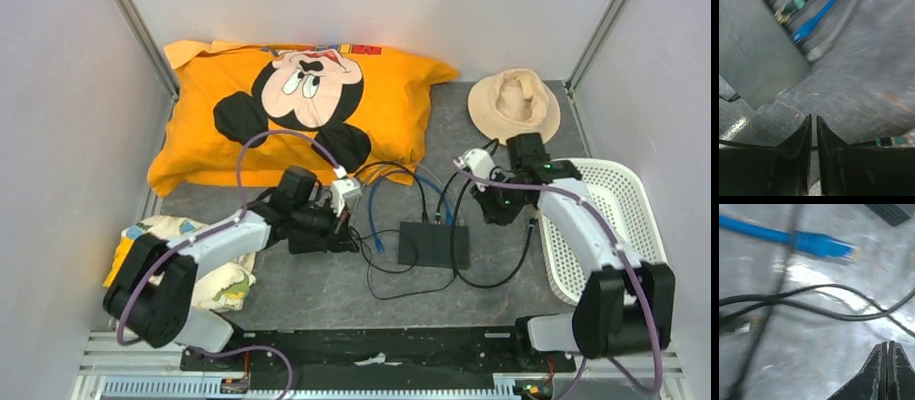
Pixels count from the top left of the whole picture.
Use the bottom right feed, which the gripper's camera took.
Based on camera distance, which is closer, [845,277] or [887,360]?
[887,360]

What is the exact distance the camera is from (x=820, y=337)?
8.68 inches

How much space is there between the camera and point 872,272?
233 millimetres

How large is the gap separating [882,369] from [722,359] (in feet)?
0.395

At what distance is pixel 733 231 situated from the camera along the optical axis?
0.210 meters

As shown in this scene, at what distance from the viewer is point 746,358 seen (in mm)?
208

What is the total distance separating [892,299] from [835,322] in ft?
0.146

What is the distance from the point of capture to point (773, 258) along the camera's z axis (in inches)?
8.48

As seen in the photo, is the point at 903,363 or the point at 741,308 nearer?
the point at 903,363

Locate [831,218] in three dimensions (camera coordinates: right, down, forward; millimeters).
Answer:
(10, -55, 227)

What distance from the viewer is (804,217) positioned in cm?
22.2

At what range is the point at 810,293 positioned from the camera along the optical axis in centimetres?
22.0

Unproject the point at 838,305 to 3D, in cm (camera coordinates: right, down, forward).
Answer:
(1.4, 0.2, 22.5)

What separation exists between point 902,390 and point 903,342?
151mm

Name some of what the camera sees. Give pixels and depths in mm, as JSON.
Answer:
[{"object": "loose blue plug", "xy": [825, 245], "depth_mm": 214}]

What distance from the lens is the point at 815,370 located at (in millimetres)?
218

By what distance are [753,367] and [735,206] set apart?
9.4 centimetres

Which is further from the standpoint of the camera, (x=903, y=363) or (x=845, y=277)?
(x=845, y=277)
